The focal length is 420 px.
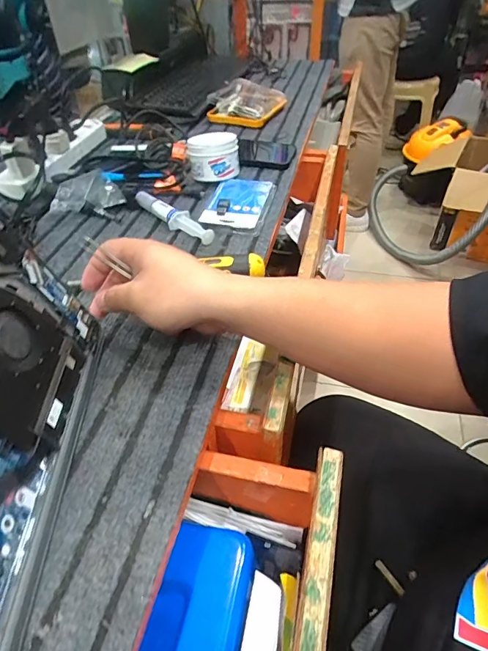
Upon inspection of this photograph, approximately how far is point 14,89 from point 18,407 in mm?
437

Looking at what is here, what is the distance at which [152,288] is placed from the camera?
1.104 feet

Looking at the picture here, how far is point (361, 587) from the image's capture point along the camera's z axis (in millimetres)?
427

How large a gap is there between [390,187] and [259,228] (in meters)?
1.848

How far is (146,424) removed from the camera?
1.147 ft

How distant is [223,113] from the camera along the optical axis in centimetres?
84.3

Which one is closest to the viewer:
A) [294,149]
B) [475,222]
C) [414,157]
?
[294,149]

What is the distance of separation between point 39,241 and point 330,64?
1038 millimetres

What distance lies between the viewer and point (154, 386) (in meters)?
0.379

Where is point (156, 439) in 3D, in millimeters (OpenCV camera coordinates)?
(-72, 93, 340)

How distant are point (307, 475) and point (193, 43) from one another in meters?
1.160

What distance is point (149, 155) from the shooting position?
2.432 ft

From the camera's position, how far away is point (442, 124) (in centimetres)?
198.4

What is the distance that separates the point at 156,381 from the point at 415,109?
2624 mm

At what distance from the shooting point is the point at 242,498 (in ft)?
1.244

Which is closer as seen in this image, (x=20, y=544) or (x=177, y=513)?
(x=20, y=544)

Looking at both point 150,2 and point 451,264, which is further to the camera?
point 451,264

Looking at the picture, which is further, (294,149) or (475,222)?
(475,222)

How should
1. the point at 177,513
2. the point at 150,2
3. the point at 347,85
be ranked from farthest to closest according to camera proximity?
the point at 347,85 > the point at 150,2 > the point at 177,513

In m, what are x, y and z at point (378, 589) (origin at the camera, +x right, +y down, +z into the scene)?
(0.136, 0.267, 0.421)

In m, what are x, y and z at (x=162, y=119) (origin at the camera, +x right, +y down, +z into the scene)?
(-0.156, -0.395, 0.796)

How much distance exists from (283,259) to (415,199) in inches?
66.71

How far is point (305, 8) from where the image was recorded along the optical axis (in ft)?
4.993
